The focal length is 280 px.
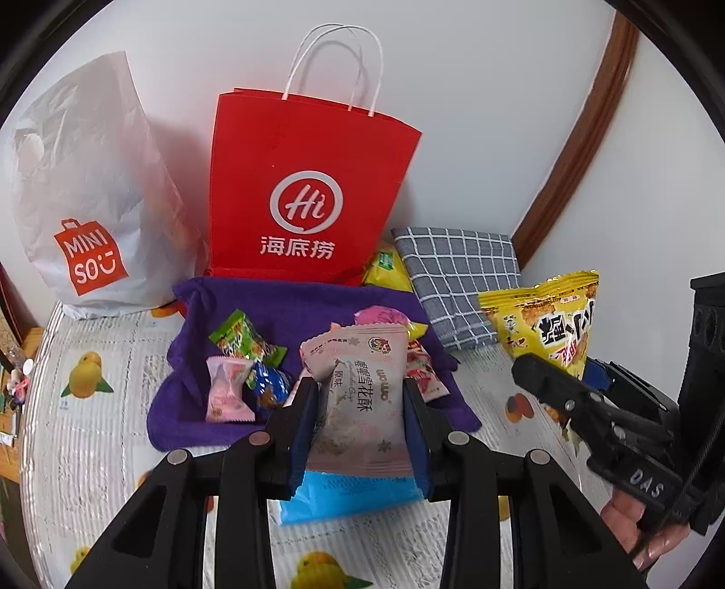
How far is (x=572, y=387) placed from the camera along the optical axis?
9.9 centimetres

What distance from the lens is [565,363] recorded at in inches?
4.32

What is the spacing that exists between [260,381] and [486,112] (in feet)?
1.80

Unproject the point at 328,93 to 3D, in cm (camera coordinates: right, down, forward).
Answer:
(-3.8, -30.2, 29.0)

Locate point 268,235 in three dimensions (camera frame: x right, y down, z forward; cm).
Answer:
(-10.9, -9.7, 32.0)

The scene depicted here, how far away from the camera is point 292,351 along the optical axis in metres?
0.34

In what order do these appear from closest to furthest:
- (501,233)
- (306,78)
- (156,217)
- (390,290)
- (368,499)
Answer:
(368,499)
(156,217)
(306,78)
(390,290)
(501,233)

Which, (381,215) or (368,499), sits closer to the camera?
(368,499)

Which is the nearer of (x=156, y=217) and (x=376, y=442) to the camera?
(x=376, y=442)

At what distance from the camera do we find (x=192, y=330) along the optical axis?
0.919ft

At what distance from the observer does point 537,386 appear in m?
0.12

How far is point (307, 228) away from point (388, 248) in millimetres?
197

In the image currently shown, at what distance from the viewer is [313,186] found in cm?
28.4

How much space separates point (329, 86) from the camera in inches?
11.08

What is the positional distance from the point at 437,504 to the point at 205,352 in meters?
0.32

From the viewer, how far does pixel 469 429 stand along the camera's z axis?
1.083ft

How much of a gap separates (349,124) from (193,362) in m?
0.30

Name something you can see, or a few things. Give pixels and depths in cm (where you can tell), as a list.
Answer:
- blue tissue pack (345,496): 19.2 cm
- white plastic Miniso bag (86,204)
- yellow chip bag (551,317): 11.8 cm
- pink snack packet (358,399): 10.7 cm
- purple towel (295,313): 38.3 cm
- red paper bag (304,200): 29.3 cm
